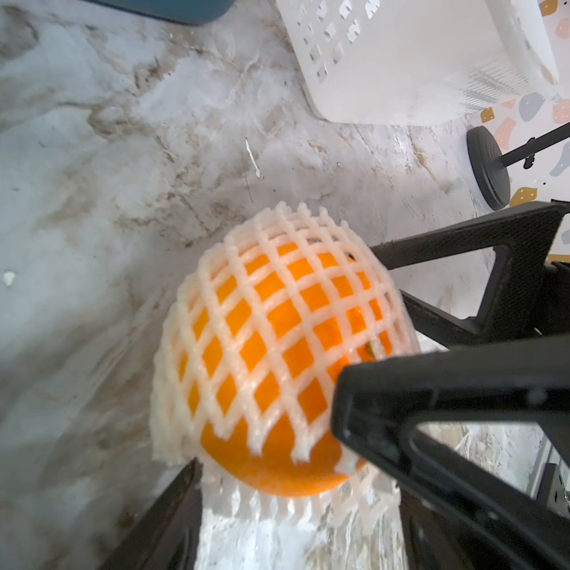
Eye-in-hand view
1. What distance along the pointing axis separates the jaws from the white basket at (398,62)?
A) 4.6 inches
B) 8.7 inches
A)
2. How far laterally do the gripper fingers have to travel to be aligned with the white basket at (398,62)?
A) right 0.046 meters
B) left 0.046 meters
A)
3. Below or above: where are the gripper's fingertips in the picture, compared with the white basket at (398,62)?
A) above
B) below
B)
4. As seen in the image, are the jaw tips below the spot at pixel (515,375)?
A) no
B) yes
B)
